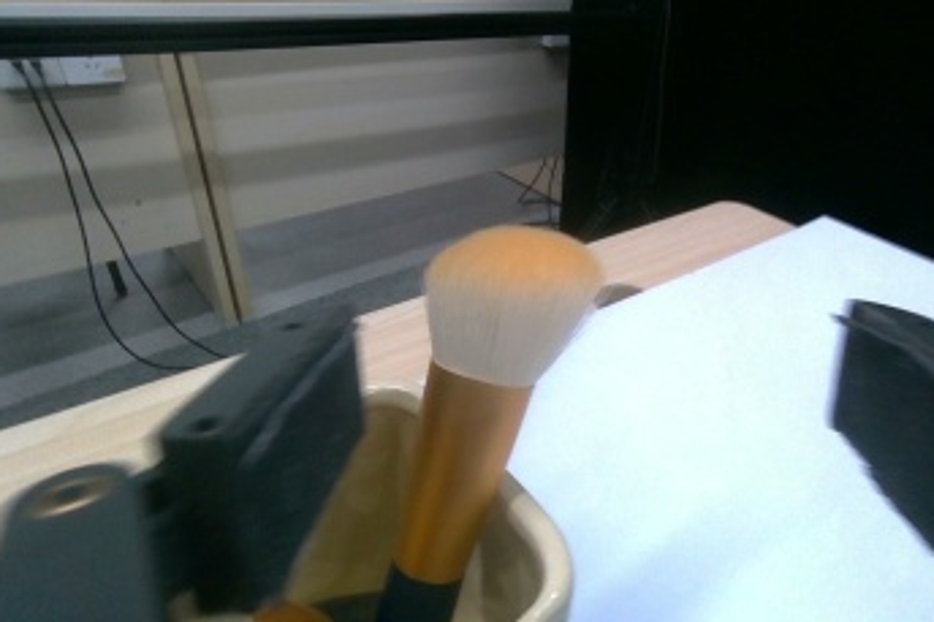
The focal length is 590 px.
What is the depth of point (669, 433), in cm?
30.3
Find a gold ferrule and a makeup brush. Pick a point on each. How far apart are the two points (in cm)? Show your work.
Gold ferrule: at (471, 411), depth ~ 11.9 cm
Makeup brush: at (514, 278), depth ~ 11.2 cm
Difference across the image ~ 2.8 cm
Depth difference = 11.9 - 11.2 = 0.7 cm
Distance = sqrt(difference across the image**2 + depth difference**2) = sqrt(2.8**2 + 0.7**2) = 2.9 cm
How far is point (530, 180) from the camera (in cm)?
216.1
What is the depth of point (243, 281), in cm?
135.3
